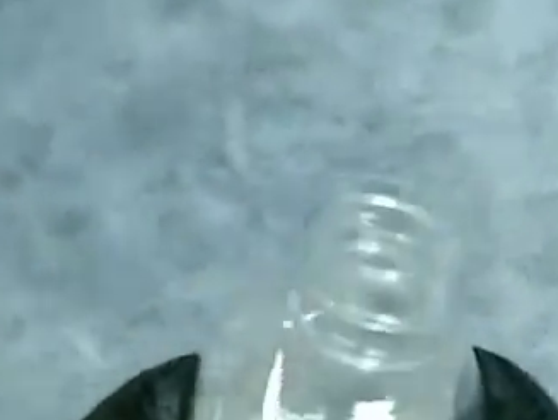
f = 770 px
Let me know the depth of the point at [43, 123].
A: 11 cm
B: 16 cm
A

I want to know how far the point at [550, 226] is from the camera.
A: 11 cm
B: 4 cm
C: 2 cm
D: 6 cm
A

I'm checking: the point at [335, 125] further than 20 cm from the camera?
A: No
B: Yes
A

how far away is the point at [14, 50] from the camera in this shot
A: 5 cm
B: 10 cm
B

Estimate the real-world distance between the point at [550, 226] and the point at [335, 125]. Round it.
3 cm.

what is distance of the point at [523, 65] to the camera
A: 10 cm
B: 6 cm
A

